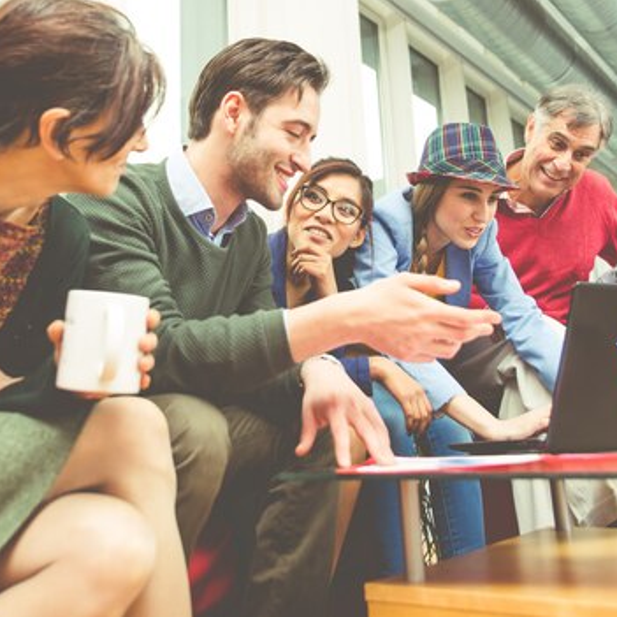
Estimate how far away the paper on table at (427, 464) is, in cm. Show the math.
Opposite edges: (341, 469), (524, 464)
True size ~ 23.6 cm
Size in the image = sqrt((524 - 341)**2 + (469 - 464)**2) = 183 px
Focal length ~ 790 px
Distance from the camera = focal length * true size / size in the image = 790 * 23.6 / 183 = 101.9 cm
